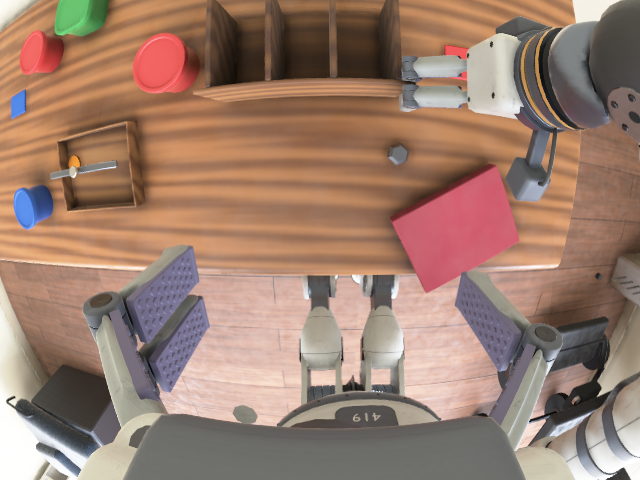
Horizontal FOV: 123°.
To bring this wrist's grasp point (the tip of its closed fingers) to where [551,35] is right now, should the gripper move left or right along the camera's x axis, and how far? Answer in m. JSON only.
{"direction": "right", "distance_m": 0.126}

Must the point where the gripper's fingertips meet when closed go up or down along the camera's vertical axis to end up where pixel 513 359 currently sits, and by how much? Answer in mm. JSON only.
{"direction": "down", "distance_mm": 22}

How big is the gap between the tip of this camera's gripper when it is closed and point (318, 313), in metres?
0.615

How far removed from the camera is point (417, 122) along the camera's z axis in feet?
1.095

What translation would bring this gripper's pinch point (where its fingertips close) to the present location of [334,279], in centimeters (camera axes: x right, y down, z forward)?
(3.4, 8.0, 64.2)

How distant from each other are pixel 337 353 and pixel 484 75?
2.106ft

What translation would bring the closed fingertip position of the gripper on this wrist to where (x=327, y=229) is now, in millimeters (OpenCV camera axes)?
(5, -36, 255)

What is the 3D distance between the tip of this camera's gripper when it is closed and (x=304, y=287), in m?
0.655

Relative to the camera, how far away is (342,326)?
52.52 inches

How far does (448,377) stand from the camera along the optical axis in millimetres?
1451

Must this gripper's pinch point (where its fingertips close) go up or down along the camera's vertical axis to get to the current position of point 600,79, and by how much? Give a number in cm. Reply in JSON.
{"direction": "up", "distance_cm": 8.9}

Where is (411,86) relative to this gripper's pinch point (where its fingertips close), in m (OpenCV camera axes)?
(0.072, -0.151, 0.087)

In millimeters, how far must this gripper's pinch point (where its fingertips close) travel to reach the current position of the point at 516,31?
206

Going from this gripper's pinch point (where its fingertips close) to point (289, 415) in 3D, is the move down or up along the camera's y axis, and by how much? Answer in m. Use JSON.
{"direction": "down", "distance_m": 0.274}

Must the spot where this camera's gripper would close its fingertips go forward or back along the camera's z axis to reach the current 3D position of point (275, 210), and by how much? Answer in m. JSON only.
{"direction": "forward", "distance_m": 0.248}

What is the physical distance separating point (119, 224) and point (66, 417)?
76.60 inches

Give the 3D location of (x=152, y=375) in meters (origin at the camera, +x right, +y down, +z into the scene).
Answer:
(-0.064, 0.052, 0.094)

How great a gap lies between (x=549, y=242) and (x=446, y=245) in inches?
8.00

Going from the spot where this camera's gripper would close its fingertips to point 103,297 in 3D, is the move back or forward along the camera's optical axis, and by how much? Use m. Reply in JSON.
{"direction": "back", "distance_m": 0.053}

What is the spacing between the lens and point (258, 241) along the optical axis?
39.5 cm
